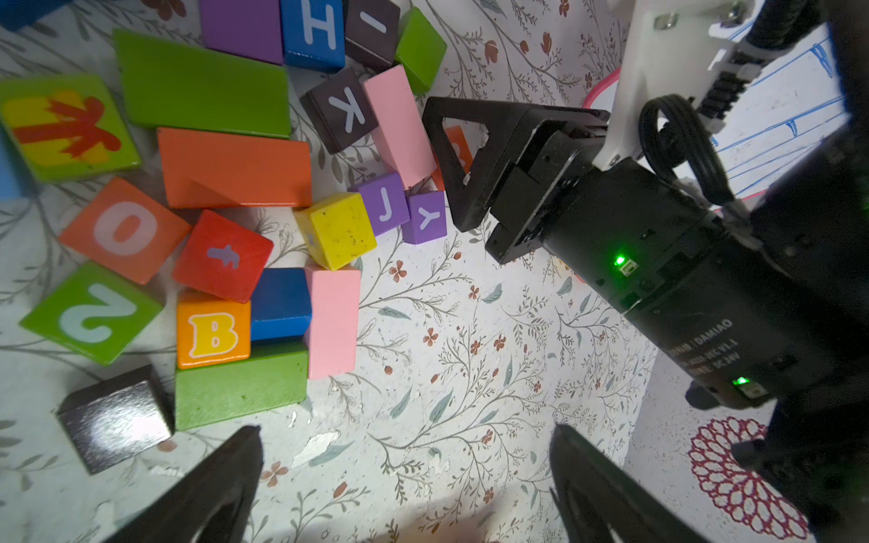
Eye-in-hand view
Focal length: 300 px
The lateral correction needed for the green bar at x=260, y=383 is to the left.
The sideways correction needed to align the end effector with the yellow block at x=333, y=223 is 0.040 metres left.
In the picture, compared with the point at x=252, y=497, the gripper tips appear higher.
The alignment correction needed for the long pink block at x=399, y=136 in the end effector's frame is 0.008 metres left and 0.072 metres up.
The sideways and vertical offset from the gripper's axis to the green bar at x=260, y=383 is 0.079 metres left and 0.032 metres down.
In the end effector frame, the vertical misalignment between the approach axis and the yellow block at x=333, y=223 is 0.039 metres up.
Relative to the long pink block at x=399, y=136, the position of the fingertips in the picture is lower.
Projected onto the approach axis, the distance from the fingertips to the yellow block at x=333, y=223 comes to 0.083 metres.
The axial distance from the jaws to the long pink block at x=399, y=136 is 0.132 metres.
